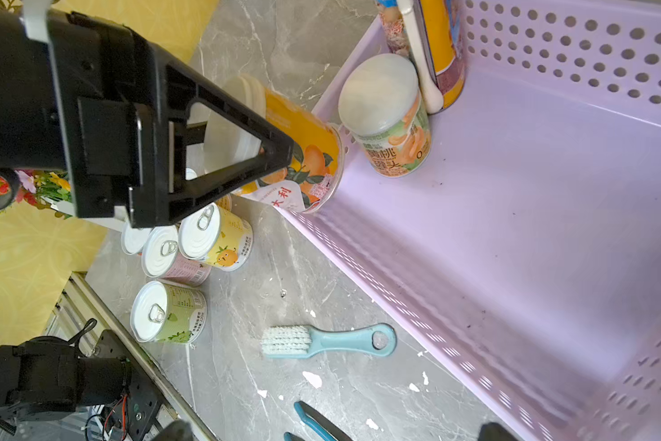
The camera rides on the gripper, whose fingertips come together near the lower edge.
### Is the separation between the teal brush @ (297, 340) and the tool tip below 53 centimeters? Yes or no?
Yes.

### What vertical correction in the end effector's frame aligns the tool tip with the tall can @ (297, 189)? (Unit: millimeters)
up 39

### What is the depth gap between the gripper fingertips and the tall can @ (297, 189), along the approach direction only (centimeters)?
14.1

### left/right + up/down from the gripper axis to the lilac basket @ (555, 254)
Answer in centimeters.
right 19.2; down 2.1

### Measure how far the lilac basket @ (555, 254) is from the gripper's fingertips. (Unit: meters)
0.260

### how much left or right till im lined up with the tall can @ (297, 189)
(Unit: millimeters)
left 22

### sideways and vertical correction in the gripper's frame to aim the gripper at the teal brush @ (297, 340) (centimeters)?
left 3.5; down 13.6

